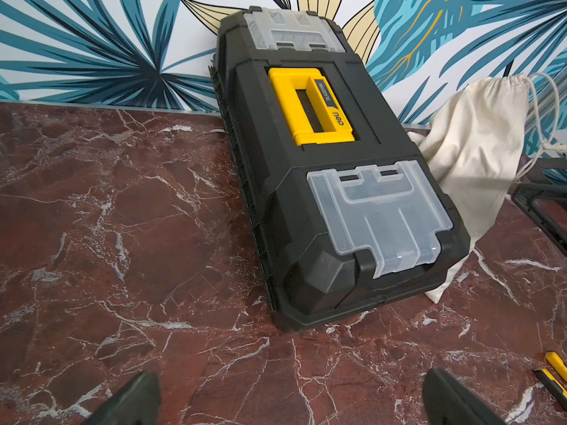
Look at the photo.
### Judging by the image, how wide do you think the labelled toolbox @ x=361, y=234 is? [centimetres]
20.4cm

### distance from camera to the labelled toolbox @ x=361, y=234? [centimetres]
24.1cm

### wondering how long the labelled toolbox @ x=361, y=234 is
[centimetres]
40.1cm

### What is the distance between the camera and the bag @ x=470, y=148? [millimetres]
298mm

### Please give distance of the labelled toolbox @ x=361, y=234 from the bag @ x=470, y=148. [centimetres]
16.7cm

